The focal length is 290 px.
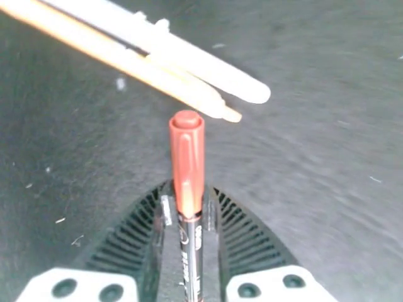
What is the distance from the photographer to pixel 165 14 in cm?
17.2

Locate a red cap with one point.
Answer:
(186, 154)

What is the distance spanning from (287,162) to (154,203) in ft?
0.382

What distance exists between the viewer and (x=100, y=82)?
0.179 metres

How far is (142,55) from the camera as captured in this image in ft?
0.572

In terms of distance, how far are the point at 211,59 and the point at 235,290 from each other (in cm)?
13.9

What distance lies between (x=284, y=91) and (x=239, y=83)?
30 millimetres

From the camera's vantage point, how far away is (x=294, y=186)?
8.04 inches

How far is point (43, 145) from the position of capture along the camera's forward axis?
187 mm

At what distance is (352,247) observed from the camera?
22.0cm

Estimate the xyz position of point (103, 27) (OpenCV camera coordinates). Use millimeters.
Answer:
(-57, -70, 169)

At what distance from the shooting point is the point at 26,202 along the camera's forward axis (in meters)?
0.196

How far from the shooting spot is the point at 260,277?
0.077m

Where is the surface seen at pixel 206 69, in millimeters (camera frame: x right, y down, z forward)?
(4, -48, 179)

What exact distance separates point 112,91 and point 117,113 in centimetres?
1.4
